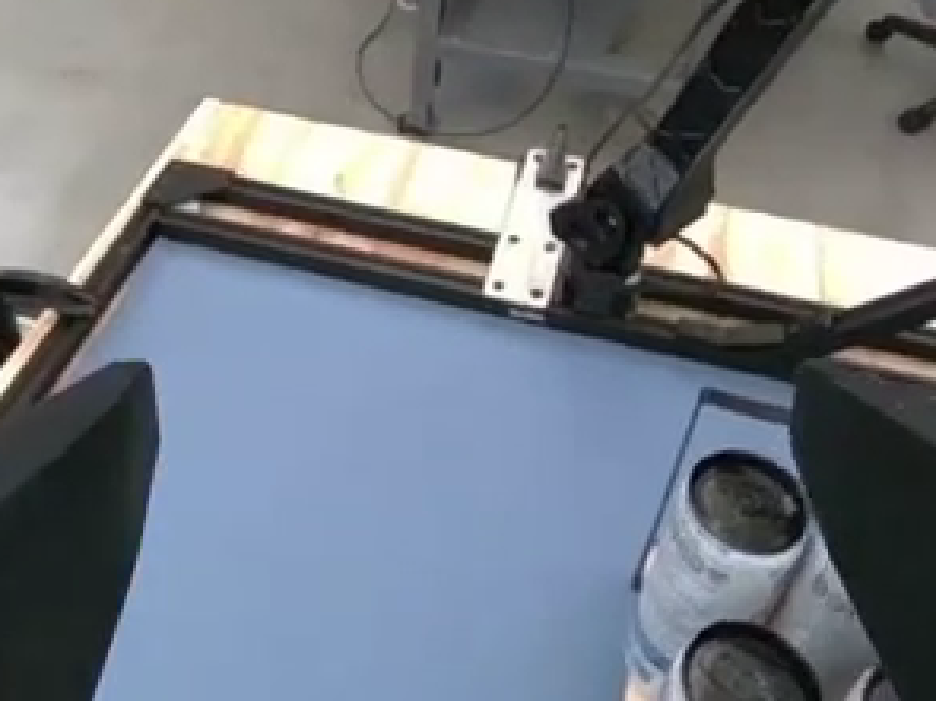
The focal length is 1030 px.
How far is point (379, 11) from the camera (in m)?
2.725
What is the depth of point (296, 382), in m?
0.756
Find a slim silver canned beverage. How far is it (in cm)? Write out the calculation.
Pixel: (734, 521)
Opposite edges: (655, 544), (771, 603)
Size in the image = sqrt((771 - 655)**2 + (603 - 544)**2) = 130 px
True size ~ 5.5 cm
Distance from the camera = focal length * true size / size in the image = 1030 * 5.5 / 130 = 43.6 cm
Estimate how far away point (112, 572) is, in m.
0.093
